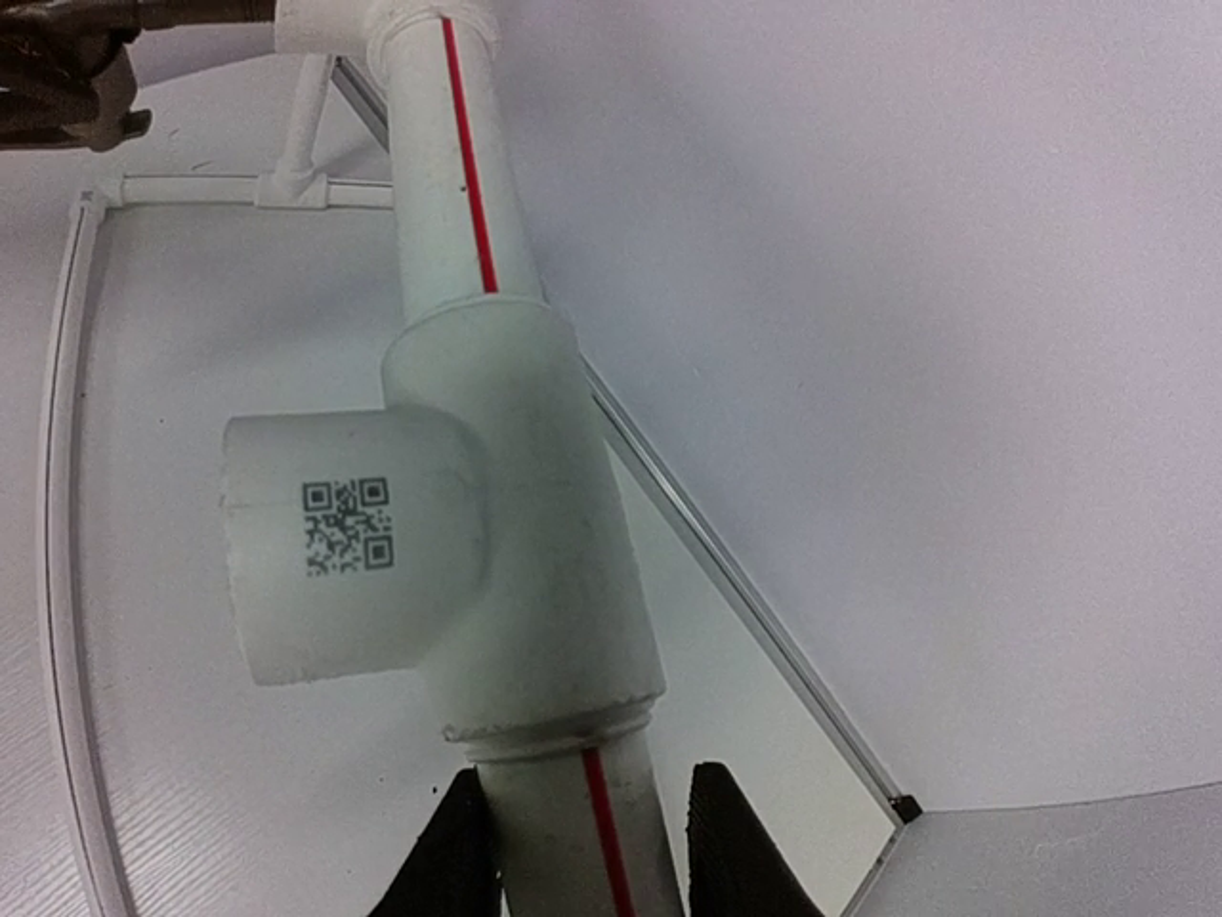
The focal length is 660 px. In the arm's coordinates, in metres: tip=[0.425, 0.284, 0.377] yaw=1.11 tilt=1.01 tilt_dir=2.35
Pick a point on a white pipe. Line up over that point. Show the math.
White pipe: at (575, 824)
Where the gripper would land: (612, 789)
Offset right in the picture ≈ -0.013 m
Offset up in the picture ≈ -0.004 m
Picture right, in the arm's axes = (cos(yaw), sin(yaw)) = (cos(1.11), sin(1.11)) = (0.445, 0.896)
Picture up, in the arm's axes = (-sin(yaw), cos(yaw)) = (-0.896, 0.445)
Move = offset right · picture right + offset up · picture up = -0.013 · (0.445, 0.896) + (-0.004) · (-0.896, 0.445) = (-0.002, -0.013) m
Target = tip + move = (0.425, 0.284) + (-0.002, -0.013) = (0.423, 0.271) m
Length of the move = √((-0.002)² + (-0.013)²) = 0.013 m
Lined up to begin with (within 0.02 m)? 0.013 < 0.02, so yes
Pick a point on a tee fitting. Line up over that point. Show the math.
Tee fitting: at (487, 537)
Where the gripper would land: (612, 789)
Offset right in the picture ≈ -0.027 m
Offset up in the picture ≈ 0.032 m
Picture right, in the arm's axes = (cos(yaw), sin(yaw)) = (cos(1.11), sin(1.11)) = (0.445, 0.896)
Picture up, in the arm's axes = (-sin(yaw), cos(yaw)) = (-0.896, 0.445)
Move = offset right · picture right + offset up · picture up = -0.027 · (0.445, 0.896) + 0.032 · (-0.896, 0.445) = (-0.041, -0.010) m
Target = tip + move = (0.425, 0.284) + (-0.041, -0.010) = (0.384, 0.274) m
Length of the move = √((-0.041)² + (-0.010)²) = 0.042 m
Lined up to begin with (within 0.02 m)? 0.042 ≥ 0.02, so no
